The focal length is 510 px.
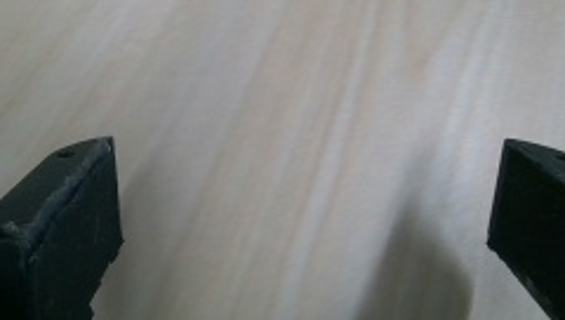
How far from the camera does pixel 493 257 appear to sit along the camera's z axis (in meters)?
0.117

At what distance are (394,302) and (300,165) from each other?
3.5 cm

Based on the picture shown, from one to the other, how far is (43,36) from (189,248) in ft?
0.203

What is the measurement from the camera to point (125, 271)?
10.3 centimetres

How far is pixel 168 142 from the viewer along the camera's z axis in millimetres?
114

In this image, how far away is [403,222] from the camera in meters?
0.117

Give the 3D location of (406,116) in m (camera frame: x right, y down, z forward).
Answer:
(0.030, -0.011, 0.126)

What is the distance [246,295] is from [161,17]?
0.070 meters

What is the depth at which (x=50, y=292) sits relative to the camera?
6.3 centimetres

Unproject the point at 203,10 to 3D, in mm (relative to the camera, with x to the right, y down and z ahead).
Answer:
(-20, -38, 128)

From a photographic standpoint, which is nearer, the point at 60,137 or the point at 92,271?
the point at 92,271

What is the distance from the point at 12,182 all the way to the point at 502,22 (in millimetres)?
130

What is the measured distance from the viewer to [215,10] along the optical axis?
128mm

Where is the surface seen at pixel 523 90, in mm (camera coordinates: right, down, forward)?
(63, -18, 135)

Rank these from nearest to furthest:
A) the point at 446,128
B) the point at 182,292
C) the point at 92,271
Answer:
the point at 92,271, the point at 182,292, the point at 446,128

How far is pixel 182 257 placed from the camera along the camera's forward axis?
106 millimetres

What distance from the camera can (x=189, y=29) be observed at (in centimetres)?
12.5

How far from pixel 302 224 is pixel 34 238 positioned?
0.063 meters

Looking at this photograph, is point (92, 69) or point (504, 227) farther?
point (92, 69)

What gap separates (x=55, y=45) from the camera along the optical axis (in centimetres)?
11.8

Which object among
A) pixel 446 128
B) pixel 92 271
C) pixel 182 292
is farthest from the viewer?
pixel 446 128
